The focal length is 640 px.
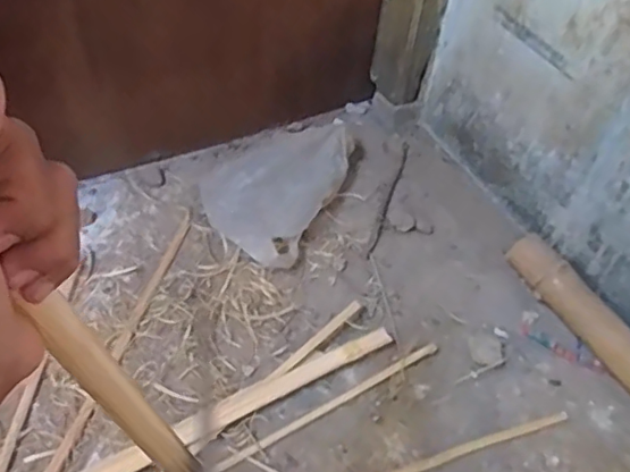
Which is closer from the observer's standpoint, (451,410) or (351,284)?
(451,410)

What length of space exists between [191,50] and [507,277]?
655 mm

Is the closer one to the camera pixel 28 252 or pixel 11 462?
pixel 28 252

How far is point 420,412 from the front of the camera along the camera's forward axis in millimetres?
901

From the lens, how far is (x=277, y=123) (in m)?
1.30

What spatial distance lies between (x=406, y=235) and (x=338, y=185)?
0.15 meters

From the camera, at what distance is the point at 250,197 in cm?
105.2

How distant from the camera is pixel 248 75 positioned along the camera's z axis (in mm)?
1185

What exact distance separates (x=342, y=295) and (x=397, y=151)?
0.37 metres

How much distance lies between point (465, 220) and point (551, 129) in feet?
0.74

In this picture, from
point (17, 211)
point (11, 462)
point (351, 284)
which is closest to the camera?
point (17, 211)

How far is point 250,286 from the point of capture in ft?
3.31

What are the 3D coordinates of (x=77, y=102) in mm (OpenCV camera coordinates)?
(-386, -216, 1018)

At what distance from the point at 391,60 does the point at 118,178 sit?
1.842ft

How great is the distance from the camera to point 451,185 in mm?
1213

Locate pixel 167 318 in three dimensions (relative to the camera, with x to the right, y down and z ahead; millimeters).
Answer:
(-228, 126, 962)

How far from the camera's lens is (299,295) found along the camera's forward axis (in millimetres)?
1019

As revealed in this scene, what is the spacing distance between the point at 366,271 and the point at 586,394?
370mm

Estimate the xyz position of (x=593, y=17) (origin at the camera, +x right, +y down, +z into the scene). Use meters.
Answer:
(0.375, -0.296, 0.898)

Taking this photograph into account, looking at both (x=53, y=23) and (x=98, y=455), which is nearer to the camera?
(x=98, y=455)

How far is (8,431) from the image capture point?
32.41 inches

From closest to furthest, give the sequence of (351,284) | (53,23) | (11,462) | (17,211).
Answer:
(17,211) → (11,462) → (53,23) → (351,284)

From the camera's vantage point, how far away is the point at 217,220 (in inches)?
40.97
